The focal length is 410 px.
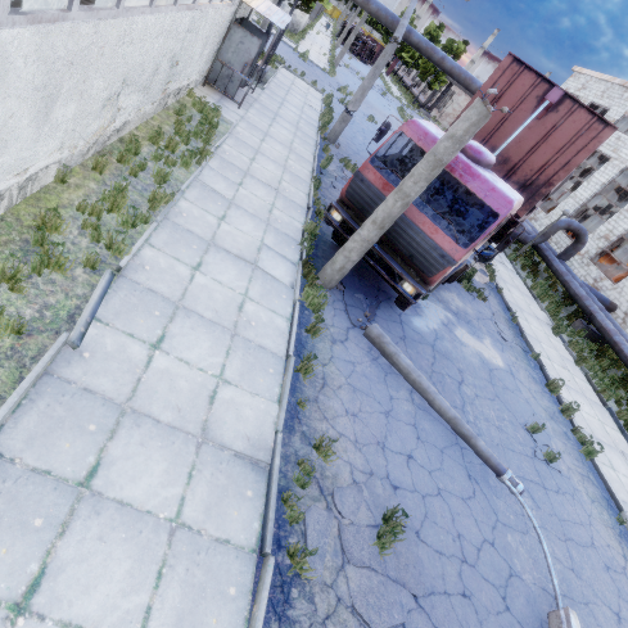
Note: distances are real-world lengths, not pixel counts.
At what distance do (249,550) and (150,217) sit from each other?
541cm

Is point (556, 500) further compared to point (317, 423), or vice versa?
point (556, 500)

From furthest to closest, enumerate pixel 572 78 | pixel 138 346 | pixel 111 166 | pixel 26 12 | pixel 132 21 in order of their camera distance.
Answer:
pixel 572 78 → pixel 111 166 → pixel 132 21 → pixel 138 346 → pixel 26 12

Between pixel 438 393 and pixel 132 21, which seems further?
pixel 438 393

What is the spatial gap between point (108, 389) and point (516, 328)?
13.9 meters

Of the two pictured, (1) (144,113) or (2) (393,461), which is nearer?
(2) (393,461)

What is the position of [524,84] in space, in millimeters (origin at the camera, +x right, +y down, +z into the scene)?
(5135, -5668, 10020)

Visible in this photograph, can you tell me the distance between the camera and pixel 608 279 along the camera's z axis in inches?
971

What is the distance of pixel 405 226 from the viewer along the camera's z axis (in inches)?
337

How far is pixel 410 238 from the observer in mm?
8576

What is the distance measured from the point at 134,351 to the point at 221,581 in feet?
9.33

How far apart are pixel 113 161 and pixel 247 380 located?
5340mm

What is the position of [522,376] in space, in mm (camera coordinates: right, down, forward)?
(5943, 1742, 12515)

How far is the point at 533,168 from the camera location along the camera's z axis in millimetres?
10524

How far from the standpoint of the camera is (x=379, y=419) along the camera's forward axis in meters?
7.50

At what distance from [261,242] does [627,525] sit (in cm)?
1031

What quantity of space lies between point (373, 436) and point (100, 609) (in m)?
4.50

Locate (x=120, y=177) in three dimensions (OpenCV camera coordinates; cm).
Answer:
(-381, -268, 760)

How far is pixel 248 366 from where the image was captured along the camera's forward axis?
6452 millimetres

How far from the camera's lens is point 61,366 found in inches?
185

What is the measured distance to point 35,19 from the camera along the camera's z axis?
3946 mm

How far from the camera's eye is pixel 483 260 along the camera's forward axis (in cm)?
1764

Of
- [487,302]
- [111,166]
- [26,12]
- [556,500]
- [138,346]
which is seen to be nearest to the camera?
[26,12]
